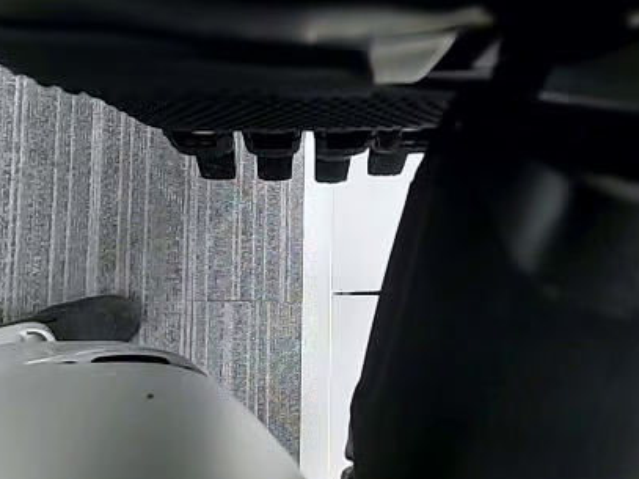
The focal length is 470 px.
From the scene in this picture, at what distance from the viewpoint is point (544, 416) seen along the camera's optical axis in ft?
0.17

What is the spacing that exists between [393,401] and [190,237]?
1.834ft

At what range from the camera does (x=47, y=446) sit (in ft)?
0.23

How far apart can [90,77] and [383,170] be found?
0.09 m

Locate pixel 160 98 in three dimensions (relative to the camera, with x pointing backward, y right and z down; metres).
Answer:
(-0.067, -0.023, -0.021)

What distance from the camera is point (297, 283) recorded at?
2.123 feet

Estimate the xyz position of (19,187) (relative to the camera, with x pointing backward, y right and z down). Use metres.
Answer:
(-0.519, -0.345, -0.060)

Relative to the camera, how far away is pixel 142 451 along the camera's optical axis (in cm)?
6.9

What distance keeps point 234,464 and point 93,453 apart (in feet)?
0.22

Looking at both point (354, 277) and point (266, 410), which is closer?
point (354, 277)

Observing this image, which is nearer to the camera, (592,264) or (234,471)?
(592,264)

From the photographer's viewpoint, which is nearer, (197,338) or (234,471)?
(234,471)

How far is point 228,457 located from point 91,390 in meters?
0.04

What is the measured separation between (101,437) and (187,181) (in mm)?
554

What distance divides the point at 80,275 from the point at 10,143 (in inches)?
6.71

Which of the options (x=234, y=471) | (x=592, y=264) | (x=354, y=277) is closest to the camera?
(x=592, y=264)

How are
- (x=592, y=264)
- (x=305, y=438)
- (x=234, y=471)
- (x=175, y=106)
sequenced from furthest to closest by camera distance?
(x=305, y=438) > (x=234, y=471) > (x=175, y=106) > (x=592, y=264)

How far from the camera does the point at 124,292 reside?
1.821 ft

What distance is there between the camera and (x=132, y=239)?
22.19 inches

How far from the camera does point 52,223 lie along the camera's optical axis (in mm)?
529

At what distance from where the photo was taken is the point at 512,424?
54 millimetres

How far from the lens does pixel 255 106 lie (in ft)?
0.23

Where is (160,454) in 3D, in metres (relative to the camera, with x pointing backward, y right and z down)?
(-0.070, -0.024, 0.033)
